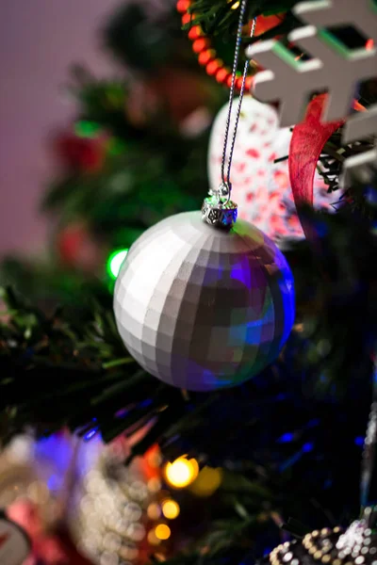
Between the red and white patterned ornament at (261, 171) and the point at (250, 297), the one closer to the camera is the point at (250, 297).
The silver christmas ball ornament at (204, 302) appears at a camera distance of 270 mm.
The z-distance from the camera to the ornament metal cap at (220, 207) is 277 mm.
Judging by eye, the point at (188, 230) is 278 mm from the camera.
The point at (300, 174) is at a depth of 284 mm.
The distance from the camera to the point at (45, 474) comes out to 468 mm.
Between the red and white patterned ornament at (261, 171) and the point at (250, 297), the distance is 81 mm.
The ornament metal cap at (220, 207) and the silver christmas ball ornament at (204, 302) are 33 mm apart.
